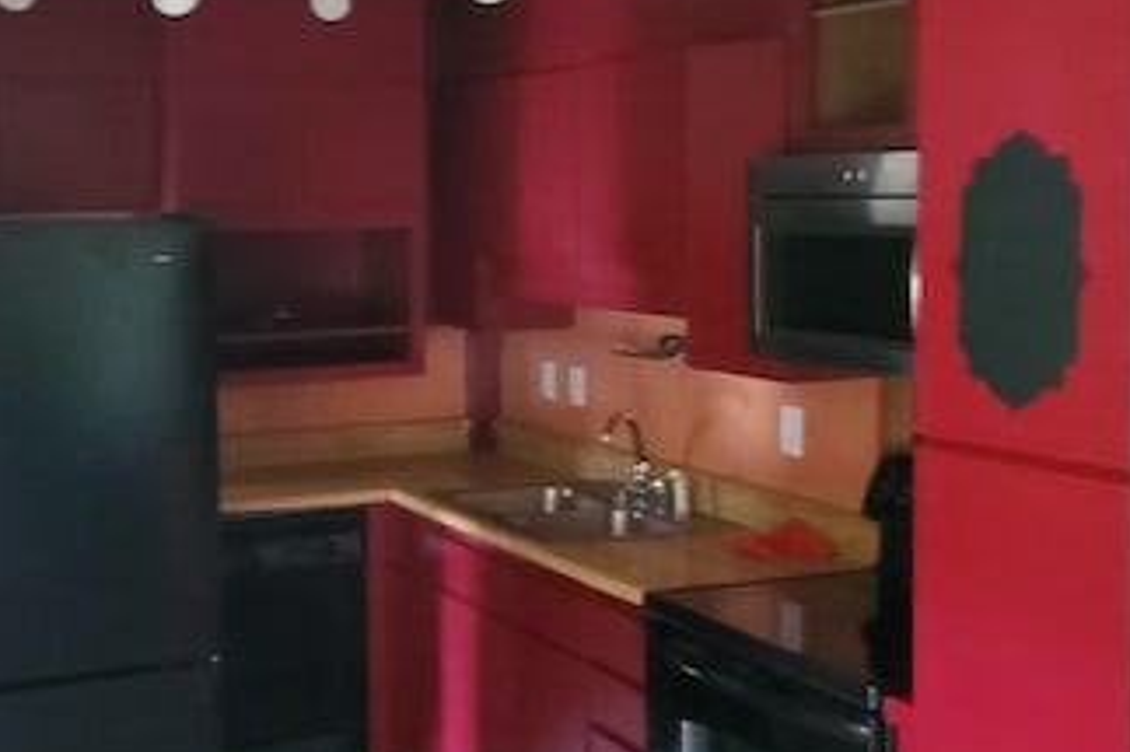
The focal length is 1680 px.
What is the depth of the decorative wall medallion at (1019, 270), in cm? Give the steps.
Endpoints: (1019, 130), (1019, 408)
True span: about 39.4 cm
Span in the image = 408 - 130 = 278 px
Distance = focal length * true span / span in the image = 1680 * 39.4 / 278 = 238.1 cm
